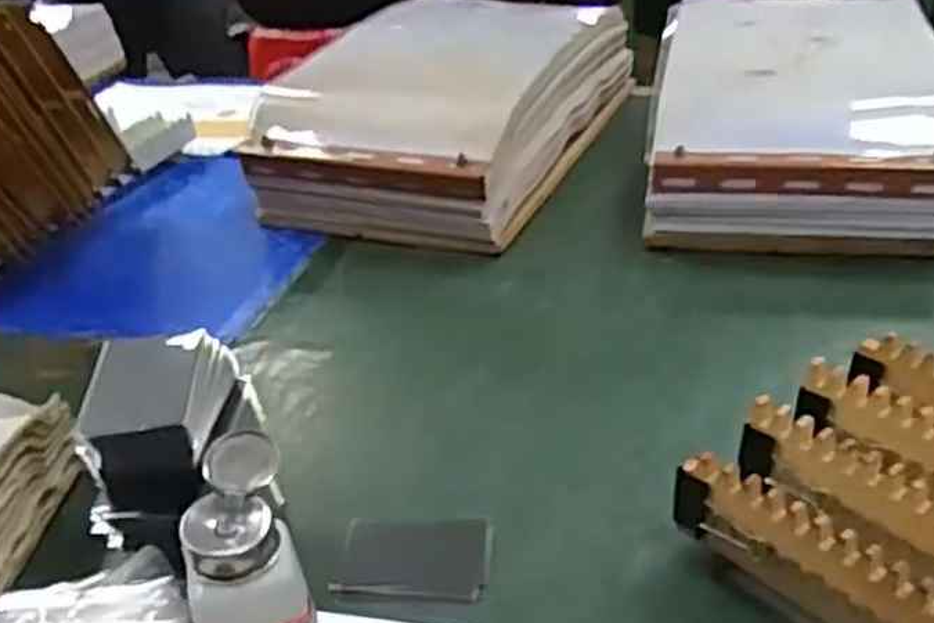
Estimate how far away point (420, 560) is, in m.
0.570
